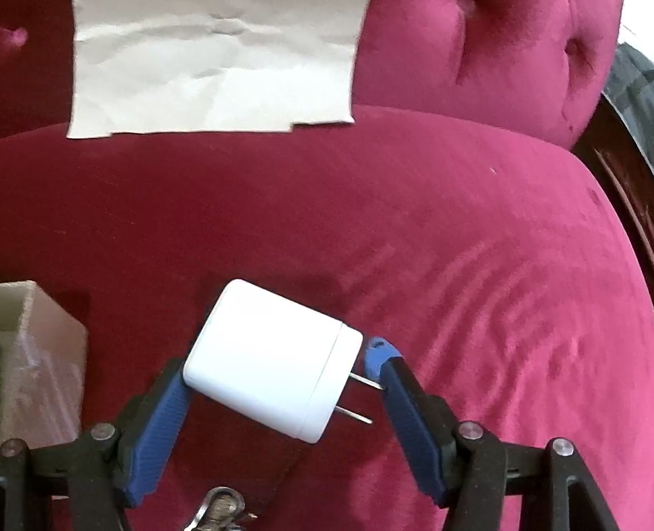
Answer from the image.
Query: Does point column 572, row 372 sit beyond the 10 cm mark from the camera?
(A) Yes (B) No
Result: A
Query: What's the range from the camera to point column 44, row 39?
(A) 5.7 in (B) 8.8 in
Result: B
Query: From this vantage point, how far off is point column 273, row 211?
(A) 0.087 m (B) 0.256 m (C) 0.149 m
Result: B
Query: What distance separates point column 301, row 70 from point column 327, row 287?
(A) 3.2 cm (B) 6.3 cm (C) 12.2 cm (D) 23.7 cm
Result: D
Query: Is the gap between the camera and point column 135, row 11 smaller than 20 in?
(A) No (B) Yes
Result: B
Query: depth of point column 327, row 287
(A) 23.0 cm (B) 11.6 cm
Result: A
